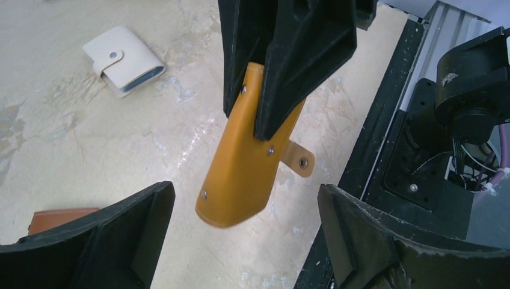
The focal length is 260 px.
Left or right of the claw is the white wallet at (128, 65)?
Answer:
Left
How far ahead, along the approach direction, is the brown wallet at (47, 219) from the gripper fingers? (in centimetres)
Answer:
Roughly 4.6 cm
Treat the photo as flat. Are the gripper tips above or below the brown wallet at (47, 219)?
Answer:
Above
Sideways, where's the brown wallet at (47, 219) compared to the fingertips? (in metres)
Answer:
Left: 0.222 m
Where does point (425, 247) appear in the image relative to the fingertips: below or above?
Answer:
Below
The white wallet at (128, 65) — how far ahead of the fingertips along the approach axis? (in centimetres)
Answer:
Roughly 24.7 cm
